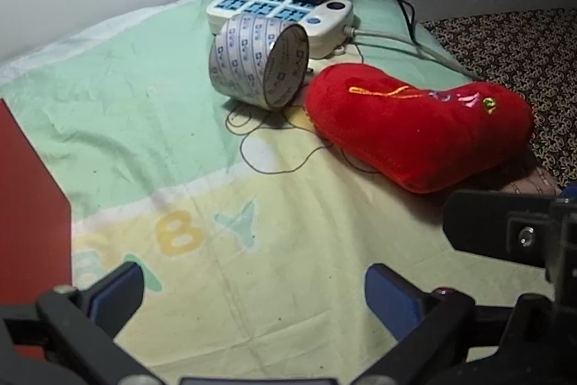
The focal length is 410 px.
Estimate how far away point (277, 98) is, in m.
0.354
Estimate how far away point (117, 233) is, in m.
0.307
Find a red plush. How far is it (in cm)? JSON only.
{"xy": [423, 139], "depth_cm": 25.3}
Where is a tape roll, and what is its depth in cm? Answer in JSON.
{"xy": [258, 58], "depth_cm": 32.2}
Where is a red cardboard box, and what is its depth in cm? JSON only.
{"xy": [14, 229], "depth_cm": 21.7}
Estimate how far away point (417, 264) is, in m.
0.259
